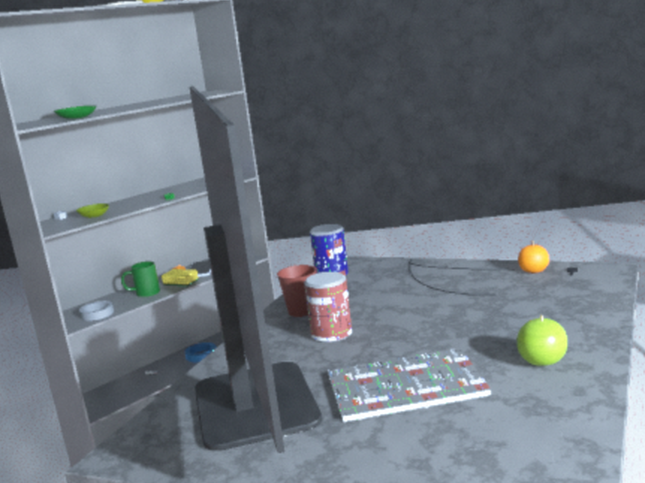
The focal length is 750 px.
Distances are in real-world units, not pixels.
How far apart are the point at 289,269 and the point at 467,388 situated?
0.52 metres

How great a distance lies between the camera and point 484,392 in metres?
1.07

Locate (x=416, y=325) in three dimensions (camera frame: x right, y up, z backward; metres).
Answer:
(0.172, -0.153, -1.346)

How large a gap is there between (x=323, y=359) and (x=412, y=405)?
235 millimetres

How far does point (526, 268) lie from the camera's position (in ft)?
4.96

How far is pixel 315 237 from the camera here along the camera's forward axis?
1.61m

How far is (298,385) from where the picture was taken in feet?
3.79

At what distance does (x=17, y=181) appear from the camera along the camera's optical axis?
2049 mm

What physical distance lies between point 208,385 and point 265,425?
0.584 ft

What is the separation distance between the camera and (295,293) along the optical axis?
1431mm

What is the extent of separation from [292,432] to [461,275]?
25.81 inches

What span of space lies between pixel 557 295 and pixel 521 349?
0.32 m

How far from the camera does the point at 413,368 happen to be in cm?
116.2

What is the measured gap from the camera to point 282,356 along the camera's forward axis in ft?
4.22

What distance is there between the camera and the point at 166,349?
2617 mm

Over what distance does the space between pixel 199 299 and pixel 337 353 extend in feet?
4.89

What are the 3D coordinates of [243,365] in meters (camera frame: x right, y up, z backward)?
(-0.114, -0.180, -1.083)

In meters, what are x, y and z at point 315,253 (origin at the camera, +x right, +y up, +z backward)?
(-0.015, -0.027, -1.625)
